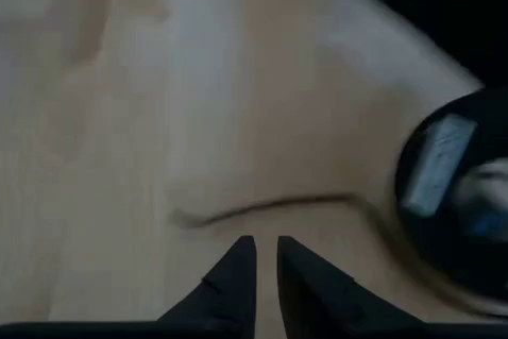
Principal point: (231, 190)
What is the position of the white label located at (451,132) in meters, measured from the camera along the axes x right, y down, z forward?
(0.071, -0.019, 0.113)
